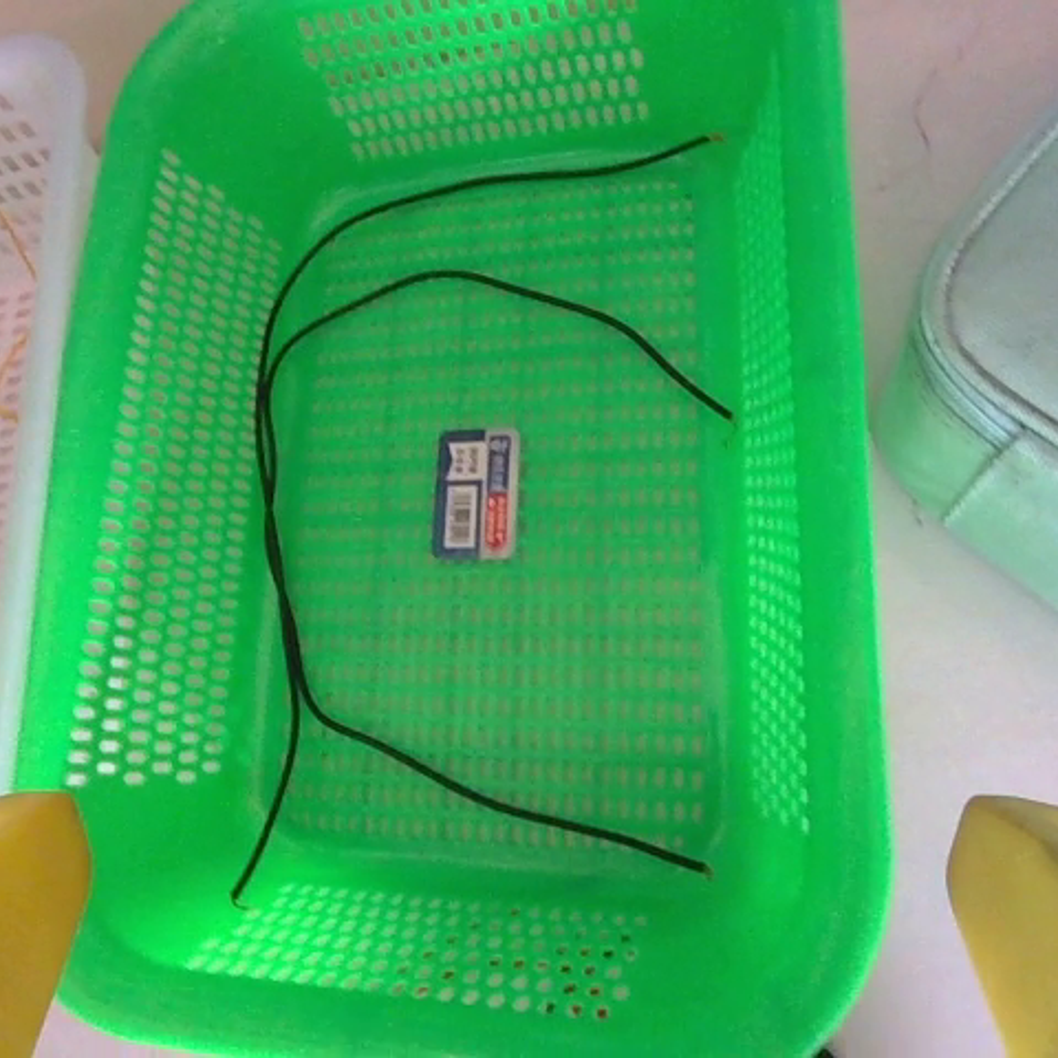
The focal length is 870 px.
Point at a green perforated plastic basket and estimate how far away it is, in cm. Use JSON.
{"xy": [799, 441], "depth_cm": 24.3}
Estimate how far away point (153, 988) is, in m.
0.248
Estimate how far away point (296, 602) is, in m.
0.366
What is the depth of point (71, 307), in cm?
31.0
